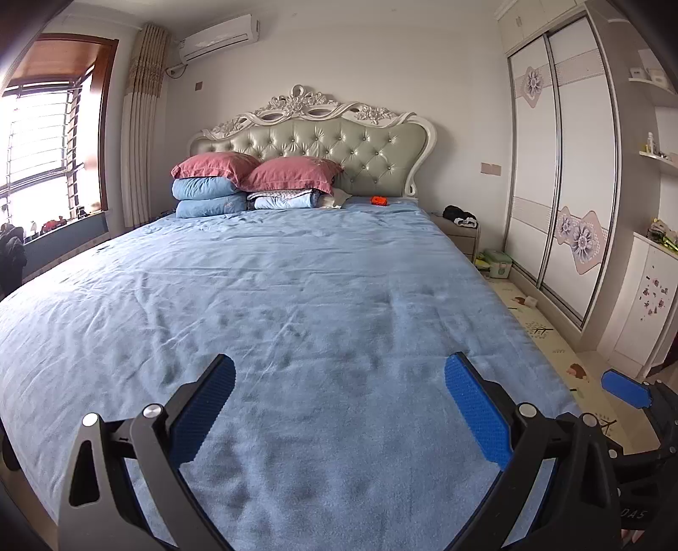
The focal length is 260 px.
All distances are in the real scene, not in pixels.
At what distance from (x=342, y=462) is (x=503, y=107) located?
252.1cm

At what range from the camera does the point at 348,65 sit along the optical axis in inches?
61.65

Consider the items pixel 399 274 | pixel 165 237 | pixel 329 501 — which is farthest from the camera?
pixel 165 237

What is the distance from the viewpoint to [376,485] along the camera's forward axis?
6.81 inches

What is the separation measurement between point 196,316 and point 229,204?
4.434 feet

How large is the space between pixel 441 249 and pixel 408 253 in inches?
5.53

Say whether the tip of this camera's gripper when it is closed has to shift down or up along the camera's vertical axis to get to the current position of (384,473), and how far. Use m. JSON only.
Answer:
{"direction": "down", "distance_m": 0.133}

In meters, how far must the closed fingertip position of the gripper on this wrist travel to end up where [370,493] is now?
0.148

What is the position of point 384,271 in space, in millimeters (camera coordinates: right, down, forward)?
(105, -28, 621)

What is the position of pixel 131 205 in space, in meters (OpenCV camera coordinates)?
(-1.747, -0.656, 1.595)

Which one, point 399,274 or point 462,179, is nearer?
point 399,274

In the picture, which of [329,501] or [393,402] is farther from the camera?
[393,402]

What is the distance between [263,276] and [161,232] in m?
1.038

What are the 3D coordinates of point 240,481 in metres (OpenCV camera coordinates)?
(-0.090, 0.179, 0.173)

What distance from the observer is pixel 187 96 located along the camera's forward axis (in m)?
1.738

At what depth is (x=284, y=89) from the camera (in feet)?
5.583

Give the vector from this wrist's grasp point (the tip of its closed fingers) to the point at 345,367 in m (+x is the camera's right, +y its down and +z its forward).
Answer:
(0.006, 0.073, 0.192)

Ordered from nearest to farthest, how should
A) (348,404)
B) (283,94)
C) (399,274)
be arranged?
(348,404)
(399,274)
(283,94)

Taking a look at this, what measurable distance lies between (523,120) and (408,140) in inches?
41.01

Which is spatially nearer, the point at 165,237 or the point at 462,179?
the point at 165,237

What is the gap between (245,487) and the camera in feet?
0.550

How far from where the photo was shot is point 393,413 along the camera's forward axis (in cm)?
25.1

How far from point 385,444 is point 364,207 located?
1.445 metres

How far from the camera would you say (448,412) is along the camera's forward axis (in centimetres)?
24.5

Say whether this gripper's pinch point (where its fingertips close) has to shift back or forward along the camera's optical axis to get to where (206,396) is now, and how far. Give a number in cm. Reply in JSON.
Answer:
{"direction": "back", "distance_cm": 4.6}

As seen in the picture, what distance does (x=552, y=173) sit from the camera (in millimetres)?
1211

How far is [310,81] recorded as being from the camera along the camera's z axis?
5.430 feet
